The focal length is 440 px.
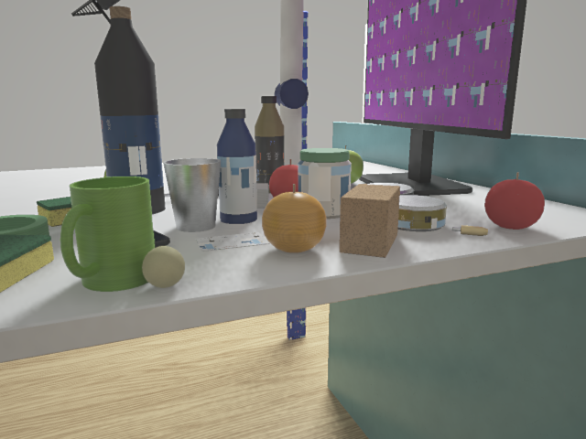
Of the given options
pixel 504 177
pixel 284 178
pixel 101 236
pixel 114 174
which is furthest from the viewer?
pixel 504 177

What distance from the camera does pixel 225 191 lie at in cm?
63.8

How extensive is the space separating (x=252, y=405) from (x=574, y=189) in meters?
1.344

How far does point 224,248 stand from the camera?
53.6 cm

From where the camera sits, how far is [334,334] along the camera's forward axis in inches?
66.51

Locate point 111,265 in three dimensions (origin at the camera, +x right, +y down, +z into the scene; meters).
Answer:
(-0.169, 0.043, 0.406)

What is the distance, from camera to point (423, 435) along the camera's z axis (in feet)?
4.049

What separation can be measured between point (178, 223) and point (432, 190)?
1.591 feet

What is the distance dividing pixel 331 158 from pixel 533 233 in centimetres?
28.7

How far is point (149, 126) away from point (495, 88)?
20.37 inches

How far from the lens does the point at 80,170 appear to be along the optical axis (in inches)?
46.78

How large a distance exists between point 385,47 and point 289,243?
716mm

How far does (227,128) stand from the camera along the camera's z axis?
0.625 metres

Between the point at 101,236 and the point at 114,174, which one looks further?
the point at 114,174

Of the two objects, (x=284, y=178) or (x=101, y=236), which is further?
(x=284, y=178)

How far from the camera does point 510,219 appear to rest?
594mm

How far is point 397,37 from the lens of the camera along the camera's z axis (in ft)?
3.165

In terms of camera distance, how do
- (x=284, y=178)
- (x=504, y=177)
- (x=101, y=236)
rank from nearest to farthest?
(x=101, y=236)
(x=284, y=178)
(x=504, y=177)

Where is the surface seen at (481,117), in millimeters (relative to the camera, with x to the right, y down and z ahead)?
(288, -157, 692)

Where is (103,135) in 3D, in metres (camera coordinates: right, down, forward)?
(-0.291, -0.129, 0.673)

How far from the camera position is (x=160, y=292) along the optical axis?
412 mm

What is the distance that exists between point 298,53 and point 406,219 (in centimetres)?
47.8
